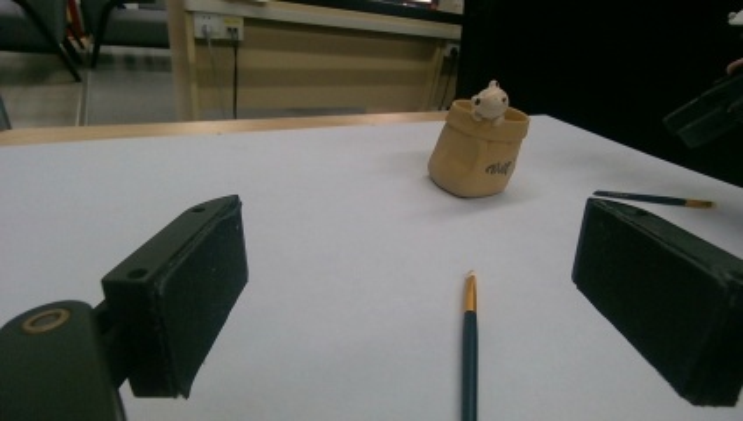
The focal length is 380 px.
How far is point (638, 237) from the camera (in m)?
0.08
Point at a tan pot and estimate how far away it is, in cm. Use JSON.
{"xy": [475, 151], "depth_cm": 34.0}
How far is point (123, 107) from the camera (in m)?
2.36
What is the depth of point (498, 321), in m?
0.23
